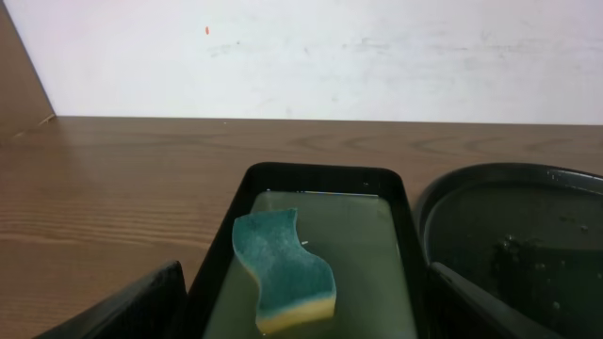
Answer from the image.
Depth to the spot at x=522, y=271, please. 29.1 centimeters
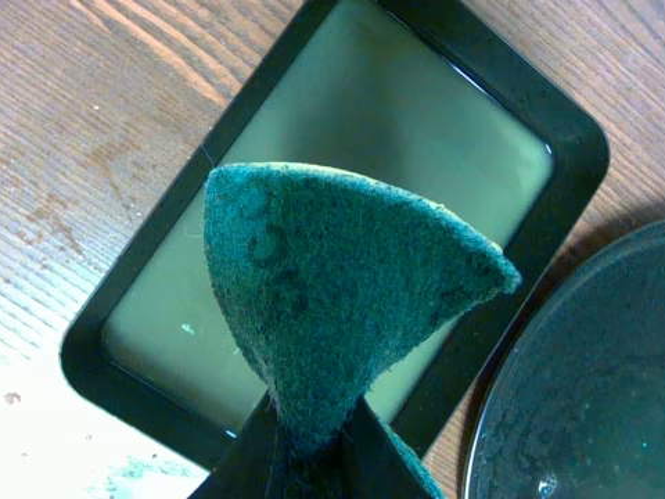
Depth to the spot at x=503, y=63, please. 25.5 centimeters
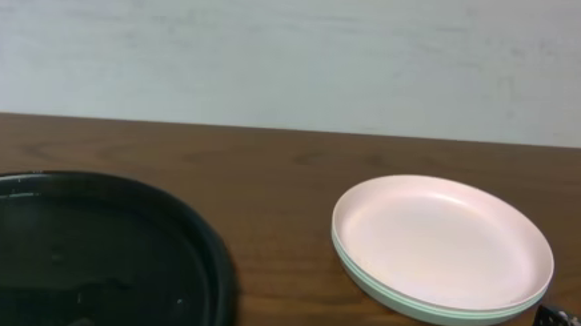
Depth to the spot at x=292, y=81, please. 58.4 centimeters
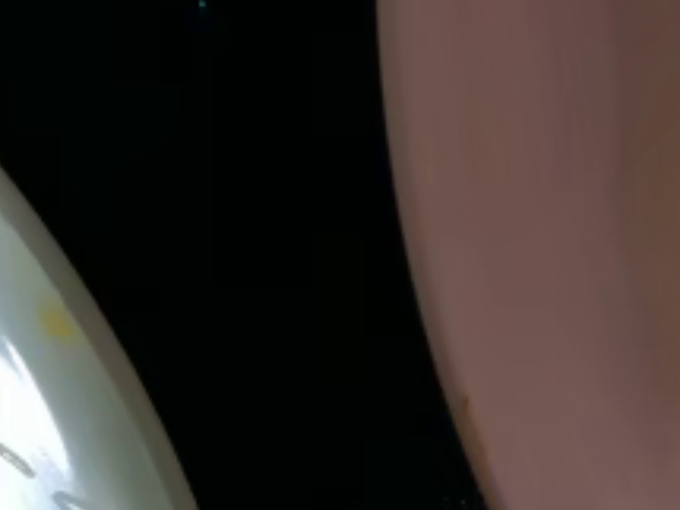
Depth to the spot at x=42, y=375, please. 9.1 centimeters
